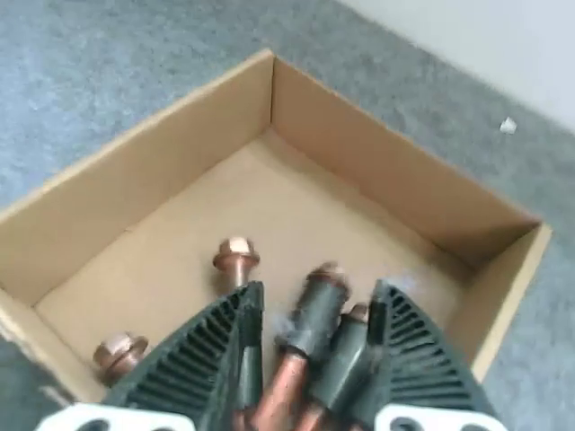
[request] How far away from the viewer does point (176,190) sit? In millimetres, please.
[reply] 203 millimetres
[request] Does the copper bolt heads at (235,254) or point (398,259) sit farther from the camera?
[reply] Point (398,259)
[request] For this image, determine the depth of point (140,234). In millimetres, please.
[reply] 191 millimetres
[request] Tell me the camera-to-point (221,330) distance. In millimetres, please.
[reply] 97 millimetres
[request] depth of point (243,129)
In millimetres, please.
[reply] 217 millimetres
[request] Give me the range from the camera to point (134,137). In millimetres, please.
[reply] 157 millimetres
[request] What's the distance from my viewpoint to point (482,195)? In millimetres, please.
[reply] 171 millimetres
